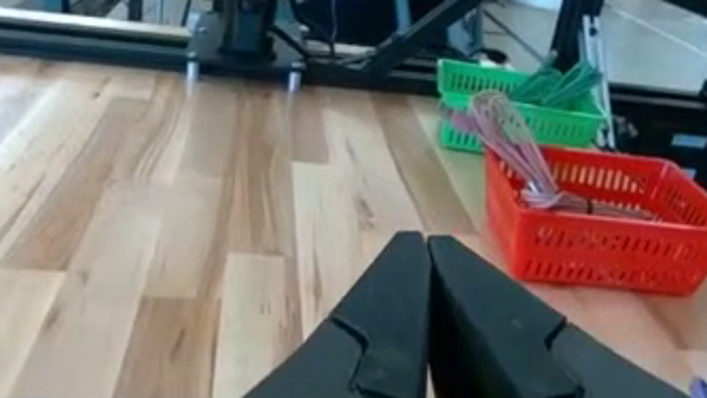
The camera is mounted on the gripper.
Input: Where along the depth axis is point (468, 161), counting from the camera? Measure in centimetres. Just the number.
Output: 62.1
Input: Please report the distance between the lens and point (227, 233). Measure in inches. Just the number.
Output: 18.0
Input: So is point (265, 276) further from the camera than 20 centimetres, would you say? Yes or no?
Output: Yes.
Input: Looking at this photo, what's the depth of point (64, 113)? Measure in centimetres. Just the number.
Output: 59.6
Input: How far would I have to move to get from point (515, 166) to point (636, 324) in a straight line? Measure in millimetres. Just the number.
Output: 123
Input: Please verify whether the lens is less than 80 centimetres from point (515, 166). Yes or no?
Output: Yes.
